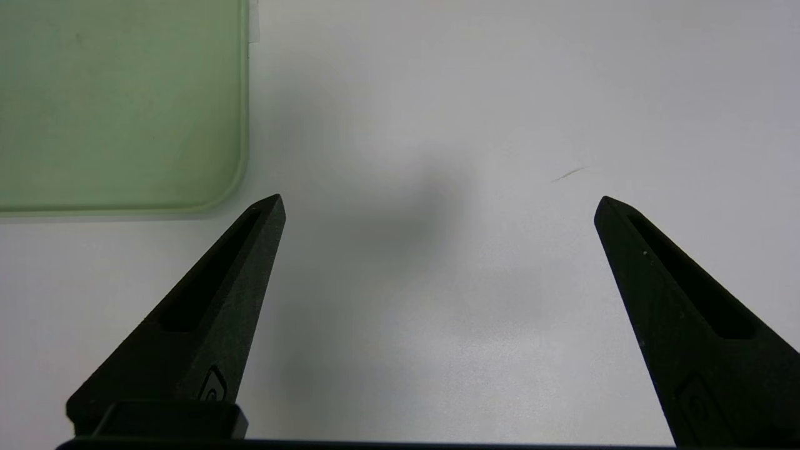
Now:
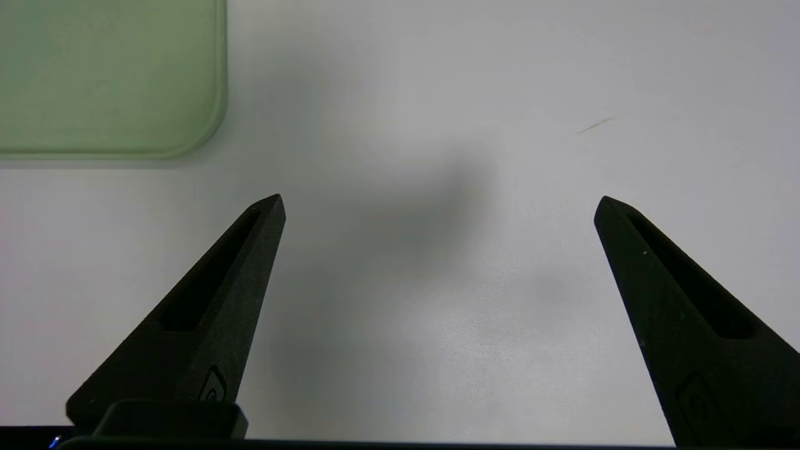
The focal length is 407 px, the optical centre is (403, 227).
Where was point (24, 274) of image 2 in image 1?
[68, 315]
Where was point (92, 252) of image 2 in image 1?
[128, 295]
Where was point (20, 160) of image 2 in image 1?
[68, 215]
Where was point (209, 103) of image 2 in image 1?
[232, 163]
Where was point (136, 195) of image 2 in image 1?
[168, 244]
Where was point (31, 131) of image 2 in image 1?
[79, 190]
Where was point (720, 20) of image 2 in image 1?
[670, 83]
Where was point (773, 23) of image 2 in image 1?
[714, 85]
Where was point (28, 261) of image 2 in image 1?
[72, 304]
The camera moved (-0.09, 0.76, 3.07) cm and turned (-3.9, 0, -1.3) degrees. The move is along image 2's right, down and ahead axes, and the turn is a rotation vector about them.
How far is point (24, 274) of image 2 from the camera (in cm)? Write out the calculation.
Match in image 1: (68, 315)
Lens distortion: small
Without the rotation = (68, 315) rotated by (3.9, 0, 1.3) degrees = (70, 279)
Disparity in x = 70 − 24 = 46 px
Pixels from centre = 70 − 403 = -333 px
Depth = (focal length × move right − pixels from centre × move ahead) ÷ disparity = (407 × (-0.09) − (-333) × 3.07) ÷ 46 = (-36.63 − (-1022.31)) ÷ 46 = 985.68 ÷ 46 = 21.4 cm
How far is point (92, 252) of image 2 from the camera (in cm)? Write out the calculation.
Match in image 1: (128, 295)
Lens distortion: small
Without the rotation = (128, 295) rotated by (3.9, 0, 1.3) degrees = (129, 261)
Disparity in x = 129 − 92 = 37 px
Pixels from centre = 129 − 403 = -274 px
Depth = (focal length × move right − pixels from centre × move ahead) ÷ disparity = (407 × (-0.09) − (-274) × 3.07) ÷ 37 = (-36.63 − (-841.18)) ÷ 37 = 804.55 ÷ 37 = 21.7 cm
